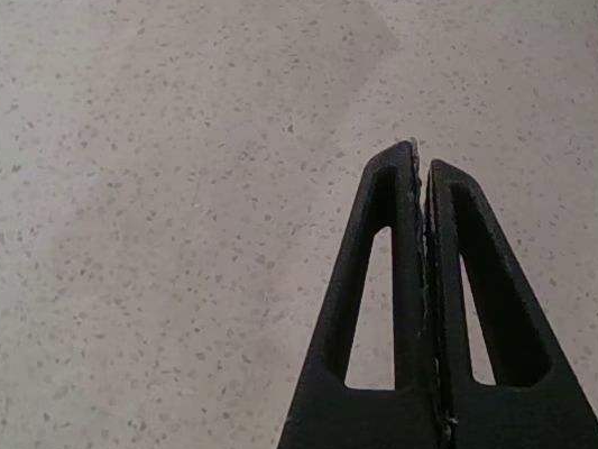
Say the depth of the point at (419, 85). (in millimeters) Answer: The camera is 380 mm from the point at (419, 85).
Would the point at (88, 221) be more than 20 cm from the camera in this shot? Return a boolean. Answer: true
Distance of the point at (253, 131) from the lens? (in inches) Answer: Roughly 14.3 in.
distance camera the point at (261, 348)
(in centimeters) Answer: Maybe 30.5 cm.
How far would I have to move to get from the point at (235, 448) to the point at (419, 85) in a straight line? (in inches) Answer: approx 8.1 in
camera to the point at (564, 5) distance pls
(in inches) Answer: The camera is 16.4 in from the point at (564, 5).
